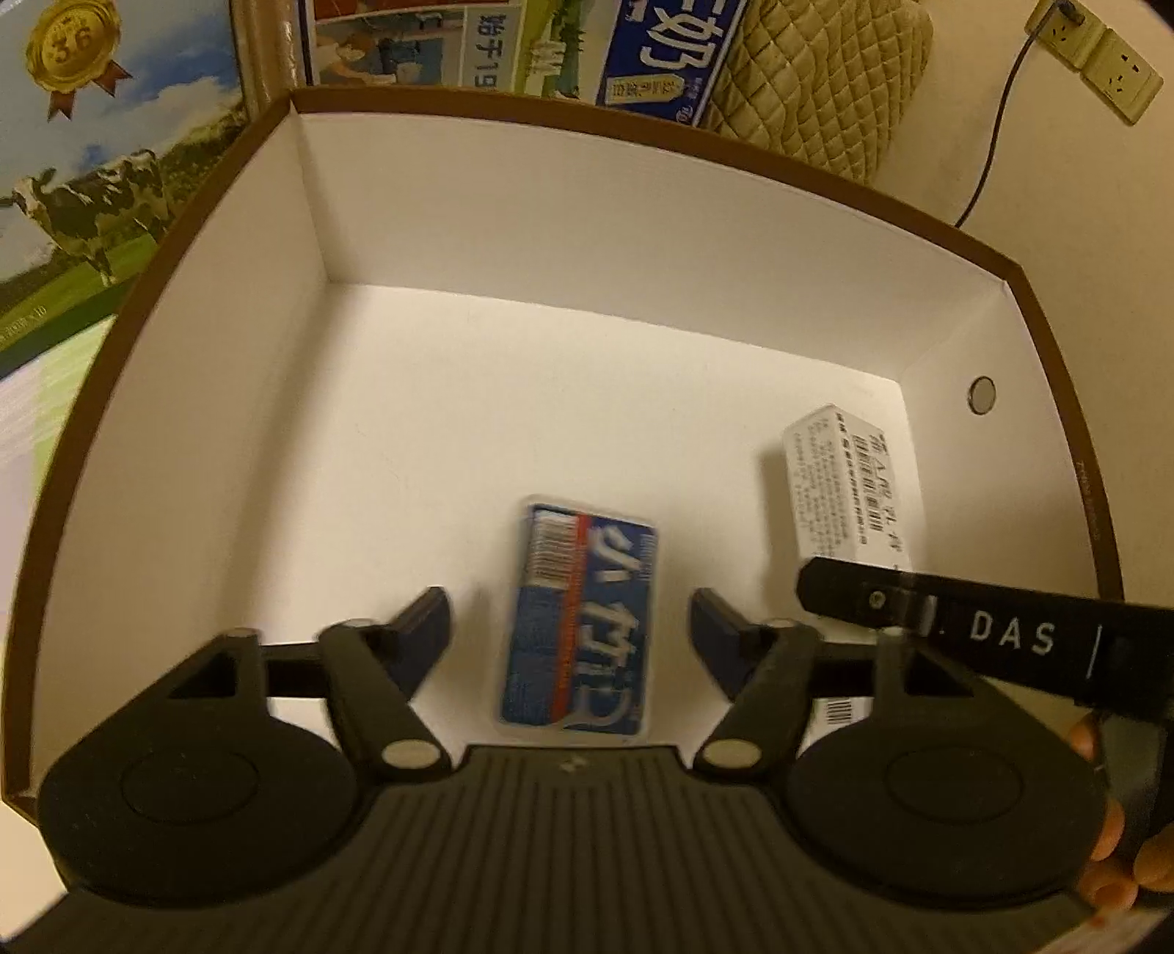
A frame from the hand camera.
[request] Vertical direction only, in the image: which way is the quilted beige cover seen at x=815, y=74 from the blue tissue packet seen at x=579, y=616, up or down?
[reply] up
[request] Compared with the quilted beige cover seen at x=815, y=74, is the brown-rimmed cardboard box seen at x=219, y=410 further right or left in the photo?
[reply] left
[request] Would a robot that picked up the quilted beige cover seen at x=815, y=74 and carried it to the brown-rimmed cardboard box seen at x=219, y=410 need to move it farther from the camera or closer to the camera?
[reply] closer
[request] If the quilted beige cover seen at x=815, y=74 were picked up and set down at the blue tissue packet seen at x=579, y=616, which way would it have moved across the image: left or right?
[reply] left
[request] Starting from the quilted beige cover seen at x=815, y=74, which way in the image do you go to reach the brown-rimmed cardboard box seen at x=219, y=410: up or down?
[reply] down
